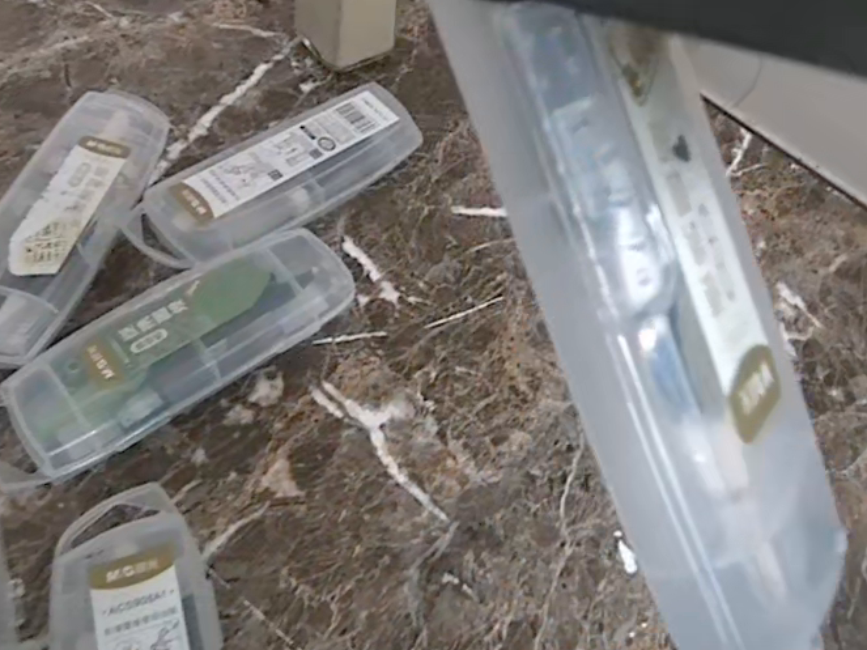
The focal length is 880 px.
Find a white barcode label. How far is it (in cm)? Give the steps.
Position in the image: (355, 118)
Edges: (183, 205), (385, 103)
Span in pixels = √((385 − 183)² + (205 − 103)²) = 226 px
Real span ≈ 10.5 cm
Distance from the camera = focal length × real span ÷ span in pixels = 880 × 10.5 ÷ 226 = 40.9 cm
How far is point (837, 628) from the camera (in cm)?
32.1
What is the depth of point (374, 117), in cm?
41.5
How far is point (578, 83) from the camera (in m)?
0.109
